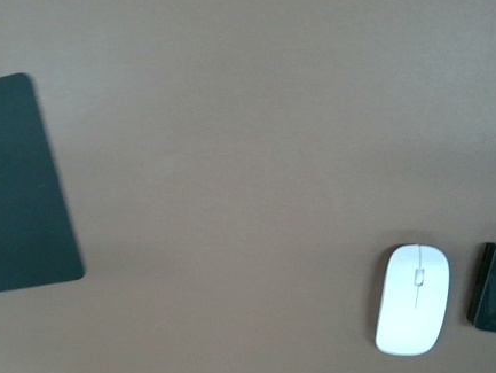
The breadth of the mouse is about 0.06 m.
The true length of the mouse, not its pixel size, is 0.11 m.
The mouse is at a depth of 0.41 m.
